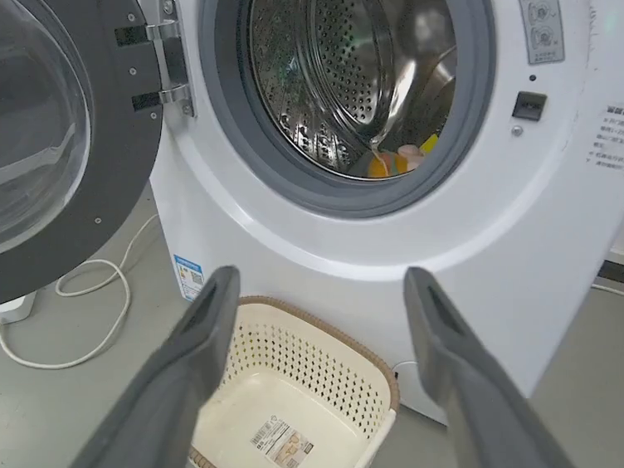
1. Quick one: depth of the spot at pixel column 205, row 215?
63.4 cm
2. Depth check: which is nearer the camera, the spot at pixel column 304, row 108 or the spot at pixel column 176, row 77?
the spot at pixel column 176, row 77
3. I want to know how far the spot at pixel column 195, row 328 is from the spot at pixel column 176, row 77.
51.6 cm
4. How far is the spot at pixel column 430, row 114 to the spot at pixel column 304, row 108?
24.9 cm
5. Would you say the spot at pixel column 195, row 328 or the spot at pixel column 254, row 428 is farther from the camera?
the spot at pixel column 254, row 428
6. Estimate the true distance between the spot at pixel column 254, row 428 and the spot at pixel column 205, row 215.
33.8 cm
